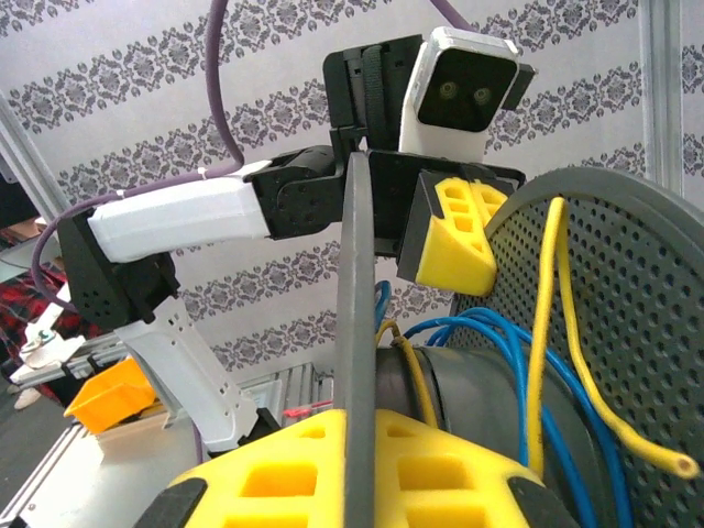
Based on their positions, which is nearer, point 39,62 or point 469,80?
point 469,80

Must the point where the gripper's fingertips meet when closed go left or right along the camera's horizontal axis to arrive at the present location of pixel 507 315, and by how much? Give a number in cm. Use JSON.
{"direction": "right", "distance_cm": 6.0}

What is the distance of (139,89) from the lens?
0.681m

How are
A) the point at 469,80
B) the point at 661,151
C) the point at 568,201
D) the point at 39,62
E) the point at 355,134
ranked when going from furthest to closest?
1. the point at 661,151
2. the point at 39,62
3. the point at 355,134
4. the point at 469,80
5. the point at 568,201

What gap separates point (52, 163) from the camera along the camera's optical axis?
0.723 meters

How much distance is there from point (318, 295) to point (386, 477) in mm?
780

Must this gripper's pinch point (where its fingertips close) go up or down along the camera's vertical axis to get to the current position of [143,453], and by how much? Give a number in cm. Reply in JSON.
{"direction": "down", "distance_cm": 31.2}

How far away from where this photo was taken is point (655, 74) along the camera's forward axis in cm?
68.9

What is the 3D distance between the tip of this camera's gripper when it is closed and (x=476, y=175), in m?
0.181

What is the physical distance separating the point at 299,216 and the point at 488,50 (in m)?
0.181

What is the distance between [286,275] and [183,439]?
36.3 cm

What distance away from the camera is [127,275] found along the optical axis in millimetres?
428

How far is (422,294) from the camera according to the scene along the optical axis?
0.852 meters

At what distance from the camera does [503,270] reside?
17.8 centimetres

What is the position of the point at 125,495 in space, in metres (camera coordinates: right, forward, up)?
(-0.382, 0.722, -0.383)

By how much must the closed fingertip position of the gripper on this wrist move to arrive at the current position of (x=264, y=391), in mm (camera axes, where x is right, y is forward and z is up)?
(-176, 771, -209)

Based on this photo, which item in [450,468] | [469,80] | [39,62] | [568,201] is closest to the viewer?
[450,468]

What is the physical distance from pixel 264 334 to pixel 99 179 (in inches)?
16.05

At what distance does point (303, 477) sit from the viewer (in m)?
0.072

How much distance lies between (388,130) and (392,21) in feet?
1.511

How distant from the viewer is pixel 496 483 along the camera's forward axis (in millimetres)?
62

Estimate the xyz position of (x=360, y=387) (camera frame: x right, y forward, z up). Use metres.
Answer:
(0.001, 0.064, -0.018)

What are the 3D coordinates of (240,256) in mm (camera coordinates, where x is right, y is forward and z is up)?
(-208, 803, 22)

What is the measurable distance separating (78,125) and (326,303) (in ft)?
1.703

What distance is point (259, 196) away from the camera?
344 millimetres

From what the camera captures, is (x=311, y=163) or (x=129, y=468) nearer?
(x=311, y=163)
